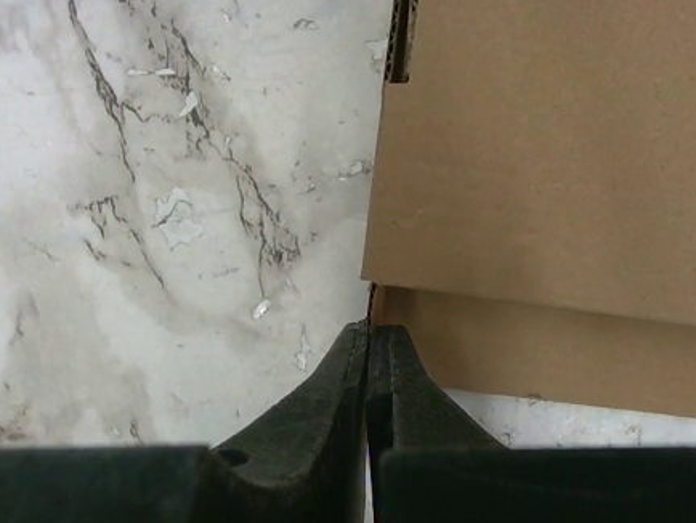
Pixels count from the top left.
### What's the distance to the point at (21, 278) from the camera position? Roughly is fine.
Roughly 0.18m.

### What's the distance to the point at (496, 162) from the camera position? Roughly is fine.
Roughly 0.12m.

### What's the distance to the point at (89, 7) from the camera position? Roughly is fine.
Roughly 0.16m.

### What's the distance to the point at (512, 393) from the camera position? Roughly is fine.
Roughly 0.16m.

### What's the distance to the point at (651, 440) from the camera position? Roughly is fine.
Roughly 0.16m.

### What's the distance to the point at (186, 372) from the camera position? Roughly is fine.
Roughly 0.17m.

